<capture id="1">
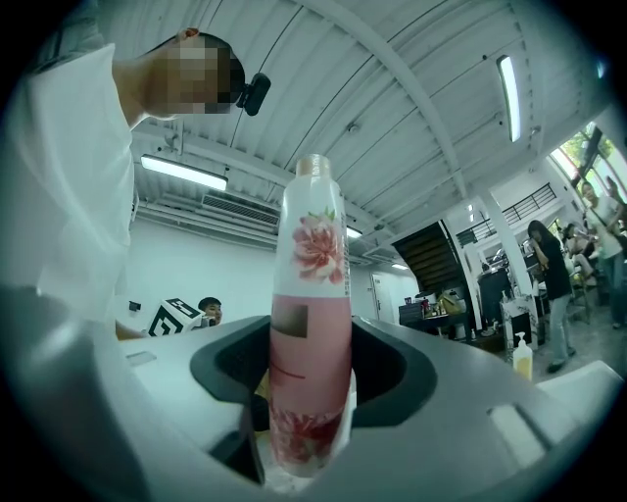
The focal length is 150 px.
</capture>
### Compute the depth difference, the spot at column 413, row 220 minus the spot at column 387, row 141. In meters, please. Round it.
The spot at column 413, row 220 is more remote from the camera than the spot at column 387, row 141 by 1.4 meters.

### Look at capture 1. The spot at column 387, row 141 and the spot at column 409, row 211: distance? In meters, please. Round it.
The distance separating the spot at column 387, row 141 and the spot at column 409, row 211 is roughly 1.8 meters.

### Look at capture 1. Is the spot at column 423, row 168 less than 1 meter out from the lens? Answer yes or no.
no

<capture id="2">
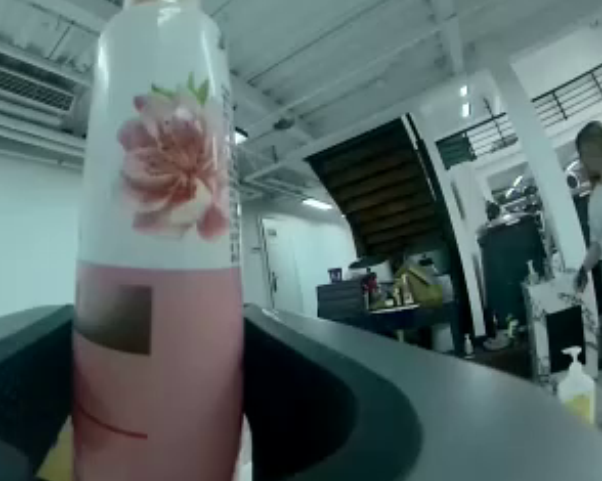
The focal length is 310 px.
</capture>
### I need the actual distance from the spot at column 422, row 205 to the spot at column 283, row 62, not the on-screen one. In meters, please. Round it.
As the crow flies, the spot at column 422, row 205 to the spot at column 283, row 62 is 3.1 meters.

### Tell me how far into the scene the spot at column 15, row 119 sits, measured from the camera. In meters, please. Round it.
The distance between the lens and the spot at column 15, row 119 is 1.5 meters.

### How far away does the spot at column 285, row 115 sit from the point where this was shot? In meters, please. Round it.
Along the camera's viewing axis, the spot at column 285, row 115 is 2.8 meters out.

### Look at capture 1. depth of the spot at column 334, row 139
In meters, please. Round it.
Measured from the camera, the spot at column 334, row 139 is 1.5 meters away.

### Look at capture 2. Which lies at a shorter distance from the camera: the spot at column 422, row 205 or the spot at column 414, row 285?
Between the spot at column 422, row 205 and the spot at column 414, row 285, the one more in the foreground is the spot at column 414, row 285.

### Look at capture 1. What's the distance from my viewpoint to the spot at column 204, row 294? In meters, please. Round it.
Relative to the camera, the spot at column 204, row 294 sits at a depth of 2.1 meters.

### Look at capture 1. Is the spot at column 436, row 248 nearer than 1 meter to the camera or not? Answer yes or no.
no

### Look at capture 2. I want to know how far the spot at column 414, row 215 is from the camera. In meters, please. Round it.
The z-distance from the camera to the spot at column 414, row 215 is 4.8 meters.

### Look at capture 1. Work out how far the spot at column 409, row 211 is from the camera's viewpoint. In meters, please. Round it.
The photo places the spot at column 409, row 211 at a depth of 2.7 meters.

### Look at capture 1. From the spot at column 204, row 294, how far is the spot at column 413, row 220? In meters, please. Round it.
As the crow flies, the spot at column 204, row 294 to the spot at column 413, row 220 is 4.4 meters.

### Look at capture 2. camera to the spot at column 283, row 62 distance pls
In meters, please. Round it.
Measured from the camera, the spot at column 283, row 62 is 2.3 meters away.

